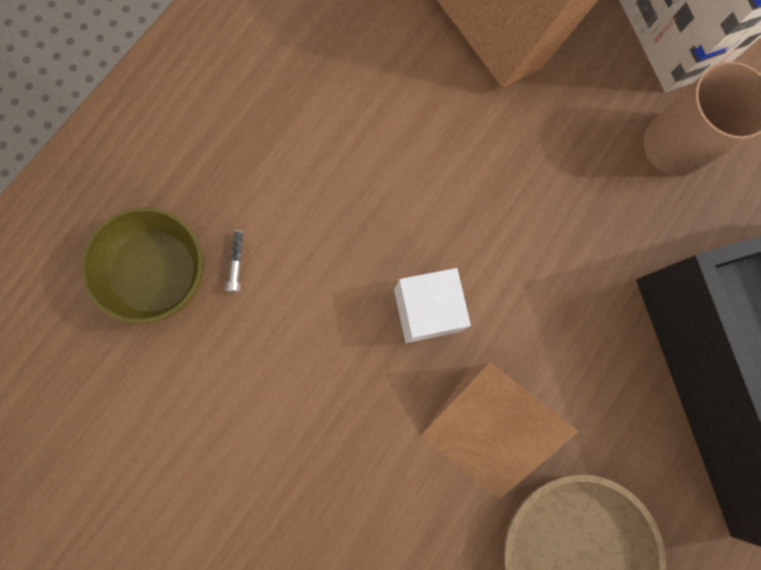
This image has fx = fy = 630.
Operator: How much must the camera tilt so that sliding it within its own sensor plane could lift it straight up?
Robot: 79 degrees
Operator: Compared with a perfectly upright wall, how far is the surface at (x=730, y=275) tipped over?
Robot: 90 degrees
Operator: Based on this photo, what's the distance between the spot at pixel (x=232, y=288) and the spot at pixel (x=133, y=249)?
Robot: 6cm
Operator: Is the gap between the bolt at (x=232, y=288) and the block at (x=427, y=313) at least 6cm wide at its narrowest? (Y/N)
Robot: Y
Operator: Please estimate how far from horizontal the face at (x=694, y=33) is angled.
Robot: 90 degrees
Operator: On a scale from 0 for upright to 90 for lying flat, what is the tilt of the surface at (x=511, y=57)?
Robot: 16 degrees
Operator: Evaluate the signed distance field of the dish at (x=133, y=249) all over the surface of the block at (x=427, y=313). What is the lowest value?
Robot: 11cm
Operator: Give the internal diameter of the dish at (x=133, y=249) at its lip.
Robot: 6cm
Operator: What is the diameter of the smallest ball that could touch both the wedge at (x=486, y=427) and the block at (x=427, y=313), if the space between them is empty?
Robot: 2cm
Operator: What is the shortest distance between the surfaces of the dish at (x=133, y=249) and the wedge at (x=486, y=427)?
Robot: 15cm
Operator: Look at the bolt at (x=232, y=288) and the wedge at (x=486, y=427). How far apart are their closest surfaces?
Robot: 13cm
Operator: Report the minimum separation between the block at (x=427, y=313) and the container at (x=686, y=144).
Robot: 16cm
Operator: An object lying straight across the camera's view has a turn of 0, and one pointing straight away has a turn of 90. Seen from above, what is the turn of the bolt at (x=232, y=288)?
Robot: 86 degrees
